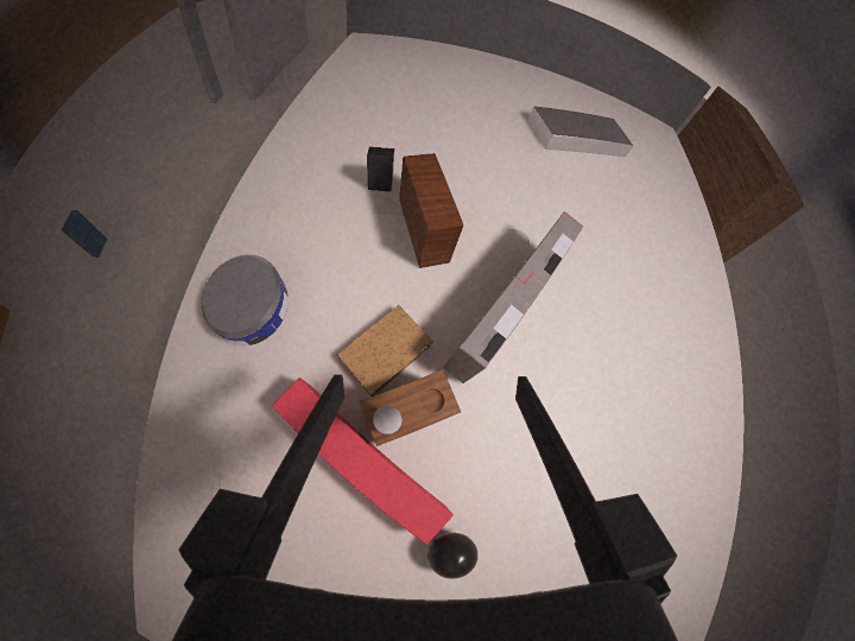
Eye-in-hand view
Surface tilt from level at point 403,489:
0 deg
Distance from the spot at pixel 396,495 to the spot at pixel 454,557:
71 millimeters
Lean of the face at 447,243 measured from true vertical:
0 deg
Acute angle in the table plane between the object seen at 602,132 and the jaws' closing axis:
13 deg
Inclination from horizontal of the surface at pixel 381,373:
0 deg
